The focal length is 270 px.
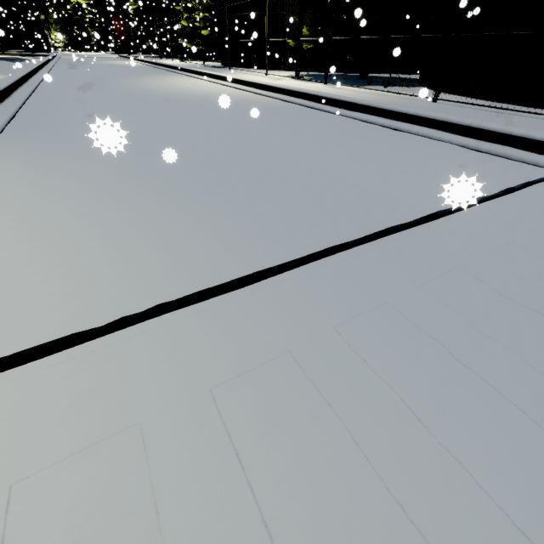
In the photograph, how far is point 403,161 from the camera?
3.79 meters

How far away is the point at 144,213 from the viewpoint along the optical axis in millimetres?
2432

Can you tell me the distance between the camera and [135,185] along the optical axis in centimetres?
292

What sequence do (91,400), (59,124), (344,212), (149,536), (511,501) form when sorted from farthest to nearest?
1. (59,124)
2. (344,212)
3. (91,400)
4. (511,501)
5. (149,536)

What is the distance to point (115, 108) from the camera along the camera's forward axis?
6.67m

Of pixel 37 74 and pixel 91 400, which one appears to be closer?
pixel 91 400

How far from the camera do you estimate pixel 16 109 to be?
595 centimetres

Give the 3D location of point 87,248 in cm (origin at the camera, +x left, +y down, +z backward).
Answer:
(135, -17, -199)

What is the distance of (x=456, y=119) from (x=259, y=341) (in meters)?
5.62

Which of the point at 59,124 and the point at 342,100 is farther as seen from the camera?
the point at 342,100

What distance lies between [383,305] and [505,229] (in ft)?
5.44

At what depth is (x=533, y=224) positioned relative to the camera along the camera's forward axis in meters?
2.42

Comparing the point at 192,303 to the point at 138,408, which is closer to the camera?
the point at 138,408

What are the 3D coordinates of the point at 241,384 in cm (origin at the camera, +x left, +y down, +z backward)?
(14, 51, -122)

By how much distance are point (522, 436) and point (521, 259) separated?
1.47m

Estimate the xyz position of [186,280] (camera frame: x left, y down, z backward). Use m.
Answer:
(0.55, 0.06, -1.74)

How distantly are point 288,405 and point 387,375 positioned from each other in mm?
485

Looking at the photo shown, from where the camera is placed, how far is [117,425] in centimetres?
107

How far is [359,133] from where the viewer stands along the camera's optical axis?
199 inches

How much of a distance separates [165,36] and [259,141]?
1668 inches

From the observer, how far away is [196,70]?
47.8 ft

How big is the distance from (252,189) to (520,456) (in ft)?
8.83

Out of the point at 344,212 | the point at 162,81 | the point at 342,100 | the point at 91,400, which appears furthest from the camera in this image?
the point at 162,81
